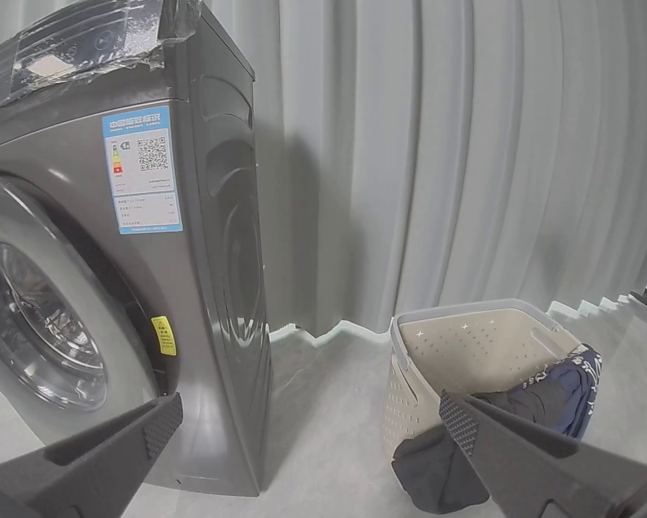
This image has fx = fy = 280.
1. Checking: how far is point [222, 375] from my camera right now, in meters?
0.310m.
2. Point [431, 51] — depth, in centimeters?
67.3cm.
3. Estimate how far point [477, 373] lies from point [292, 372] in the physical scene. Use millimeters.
548mm.
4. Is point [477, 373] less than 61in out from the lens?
Yes.
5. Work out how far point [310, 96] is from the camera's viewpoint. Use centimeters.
67.5cm.
